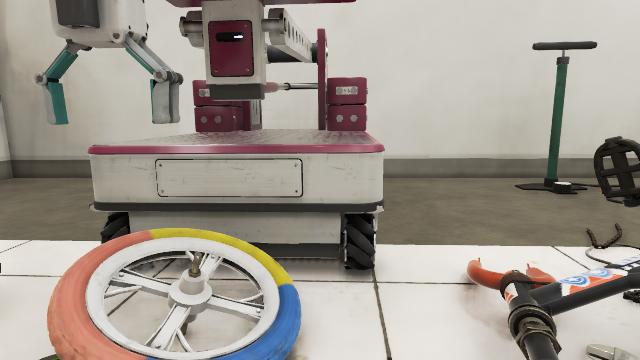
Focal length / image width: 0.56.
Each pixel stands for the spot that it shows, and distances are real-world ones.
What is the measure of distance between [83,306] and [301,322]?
26.6 centimetres

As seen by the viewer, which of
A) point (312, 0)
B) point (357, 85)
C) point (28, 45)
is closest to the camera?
point (312, 0)

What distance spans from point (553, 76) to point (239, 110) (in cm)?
135.4

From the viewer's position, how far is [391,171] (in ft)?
5.546

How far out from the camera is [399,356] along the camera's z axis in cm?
43.8

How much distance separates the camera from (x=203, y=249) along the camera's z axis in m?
0.555

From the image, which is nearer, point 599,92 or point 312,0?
point 312,0

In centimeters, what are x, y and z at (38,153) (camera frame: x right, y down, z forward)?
(-138.3, -13.0, 179.4)

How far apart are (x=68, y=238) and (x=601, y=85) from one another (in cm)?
203.1

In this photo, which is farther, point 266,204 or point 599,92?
point 599,92

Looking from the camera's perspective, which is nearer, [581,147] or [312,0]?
[312,0]

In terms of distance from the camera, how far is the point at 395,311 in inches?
21.21

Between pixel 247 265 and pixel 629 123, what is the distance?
1842 mm

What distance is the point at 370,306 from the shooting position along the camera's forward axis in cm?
55.4

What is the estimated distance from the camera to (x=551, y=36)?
155.9 centimetres

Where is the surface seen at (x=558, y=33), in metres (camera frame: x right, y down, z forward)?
(1.016, -0.624, 1.555)

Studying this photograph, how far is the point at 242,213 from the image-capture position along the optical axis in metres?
0.641

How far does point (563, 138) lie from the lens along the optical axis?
1627 millimetres

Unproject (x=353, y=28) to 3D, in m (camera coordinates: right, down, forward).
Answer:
(0.147, -0.665, 1.603)

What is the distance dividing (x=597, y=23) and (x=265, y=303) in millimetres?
1827

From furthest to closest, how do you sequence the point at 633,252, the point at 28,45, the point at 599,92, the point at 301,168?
the point at 28,45
the point at 599,92
the point at 633,252
the point at 301,168

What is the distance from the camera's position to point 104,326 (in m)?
0.370

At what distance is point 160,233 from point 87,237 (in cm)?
48.4
